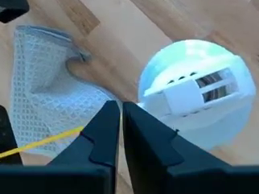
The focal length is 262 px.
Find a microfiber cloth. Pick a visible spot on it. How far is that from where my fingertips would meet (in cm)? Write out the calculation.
Where the fingertips would meet: at (122, 115), depth ≈ 11.0 cm
Microfiber cloth: at (50, 95), depth ≈ 30.0 cm
Forward = object depth - fingertip depth = 30.0 - 11.0 = 19.0 cm
Right of the fingertips ≈ -6.6 cm
Down from the fingertips ≈ 1.0 cm
Distance = sqrt(forward^2 + right^2 + down^2) = sqrt(19.0^2 + (-6.6)^2 + 1.0^2) = 20.1 cm
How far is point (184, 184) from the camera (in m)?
0.049
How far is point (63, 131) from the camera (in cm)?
30.9
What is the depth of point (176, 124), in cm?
13.0
